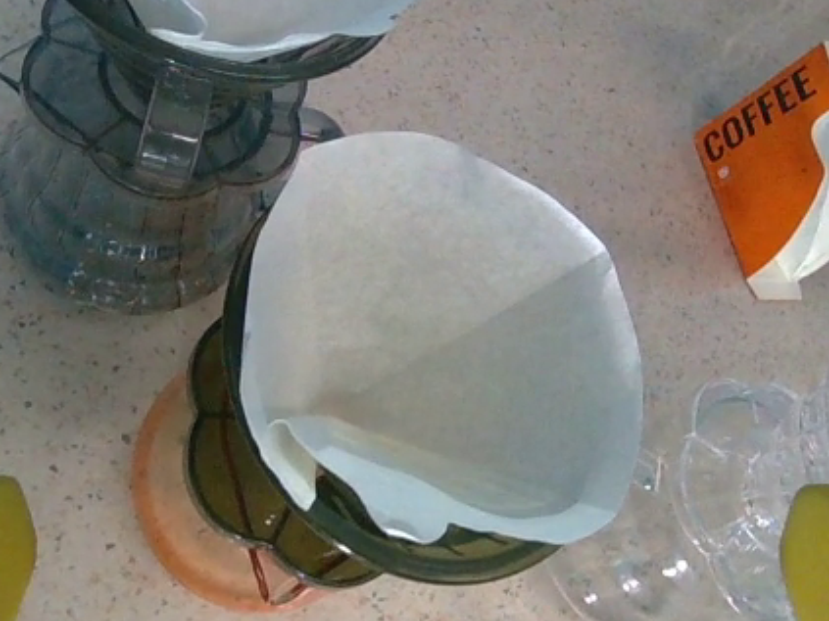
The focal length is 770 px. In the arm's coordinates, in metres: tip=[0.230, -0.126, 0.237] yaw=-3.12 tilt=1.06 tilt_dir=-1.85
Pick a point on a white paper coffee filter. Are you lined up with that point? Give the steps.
White paper coffee filter: pixel (439, 353)
Where the gripper would land if lowered vertically: (116, 616)
Error right in the image: about 0.060 m
Error up in the image: about 0.067 m
Image right, in the arm's axes = (cos(yaw), sin(yaw)) = (cos(-3.12), sin(-3.12)) = (-1.000, -0.022)
Image up, in the arm's axes = (-sin(yaw), cos(yaw)) = (0.022, -1.000)
Move = error right * image right + error up * image up = 0.060 * (-1.000, -0.022) + 0.067 * (0.022, -1.000) = (-0.059, -0.068) m
Target = tip + move = (0.230, -0.126) + (-0.059, -0.068) = (0.171, -0.194) m
Length of the move = sqrt((-0.059)^2 + (-0.068)^2) = 0.090 m
Lined up (within 0.02 m)? 0.090 >= 0.02, so no
